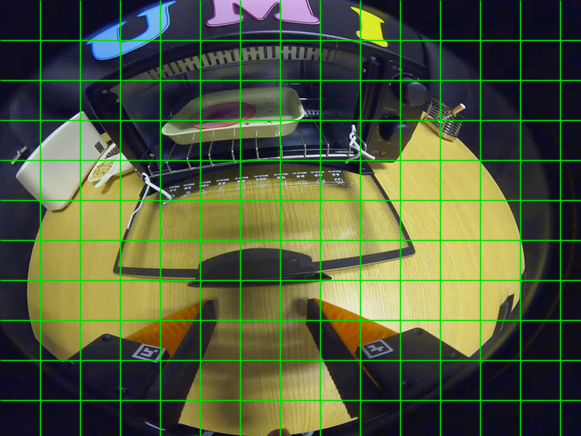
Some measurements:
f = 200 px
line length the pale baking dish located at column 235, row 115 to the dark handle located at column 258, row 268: 7 inches
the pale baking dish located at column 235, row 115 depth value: 7 inches
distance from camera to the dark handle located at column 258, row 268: 7 inches
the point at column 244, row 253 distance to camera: 7 inches
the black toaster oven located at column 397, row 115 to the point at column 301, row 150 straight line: 5 inches
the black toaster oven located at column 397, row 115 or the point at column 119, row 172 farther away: the point at column 119, row 172
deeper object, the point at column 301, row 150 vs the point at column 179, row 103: the point at column 179, row 103
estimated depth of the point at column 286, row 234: 8 inches
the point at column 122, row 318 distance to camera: 5 inches
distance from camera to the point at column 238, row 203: 9 inches
